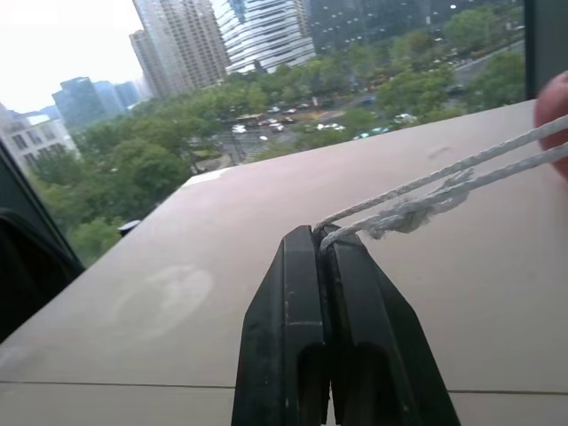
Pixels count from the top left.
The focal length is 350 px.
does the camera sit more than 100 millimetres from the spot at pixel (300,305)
no
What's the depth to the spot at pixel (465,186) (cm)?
7.6 centimetres
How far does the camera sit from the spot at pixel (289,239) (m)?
0.086 metres
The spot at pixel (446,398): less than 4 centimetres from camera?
no
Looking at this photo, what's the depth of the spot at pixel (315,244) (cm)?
8.5 centimetres
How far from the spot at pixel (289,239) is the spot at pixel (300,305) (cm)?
2.4 centimetres
